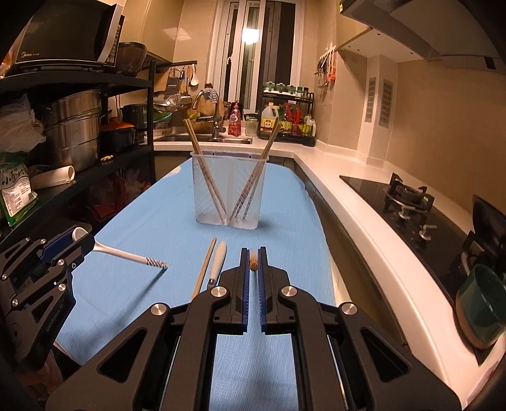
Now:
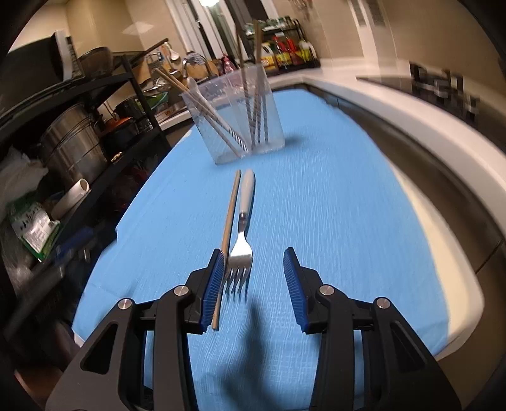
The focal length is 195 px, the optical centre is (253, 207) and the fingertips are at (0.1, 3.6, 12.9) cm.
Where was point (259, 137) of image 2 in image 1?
[239, 210]
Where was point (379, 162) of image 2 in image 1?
[325, 267]
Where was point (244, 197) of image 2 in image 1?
[215, 266]
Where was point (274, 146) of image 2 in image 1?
[248, 225]
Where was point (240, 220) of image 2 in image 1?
[209, 284]
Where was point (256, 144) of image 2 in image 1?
[235, 217]
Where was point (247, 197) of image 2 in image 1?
[217, 266]
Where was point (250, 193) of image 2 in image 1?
[220, 263]
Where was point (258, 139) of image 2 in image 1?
[237, 212]
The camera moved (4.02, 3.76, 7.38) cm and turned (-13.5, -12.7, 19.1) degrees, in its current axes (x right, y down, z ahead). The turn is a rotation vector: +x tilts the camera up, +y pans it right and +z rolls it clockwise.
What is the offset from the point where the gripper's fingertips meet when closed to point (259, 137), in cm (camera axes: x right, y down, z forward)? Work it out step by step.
Match in image 1: (239, 210)
Lens distortion: too large to triangulate
Estimated depth: about 33.1 cm
Right of the camera: about 1.1 cm
Down from the camera: about -12.5 cm
Offset = (right, down, depth) - fingertips = (1.1, -12.5, 33.1) - (0.1, 3.6, 12.9) = (1.0, -16.1, 20.2) cm
Would closing now pinch that exact spot? no
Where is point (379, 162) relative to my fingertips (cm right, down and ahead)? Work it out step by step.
Match in image 1: (325, 267)
Lens distortion: too large to triangulate
Estimated depth: about 22.3 cm
Right of the camera: about 17.6 cm
Down from the camera: about -6.3 cm
Offset = (right, down, depth) - fingertips = (17.6, -6.3, 22.3) - (0.1, 3.6, 12.9) = (17.5, -9.9, 9.4) cm
Would closing now pinch that exact spot? no
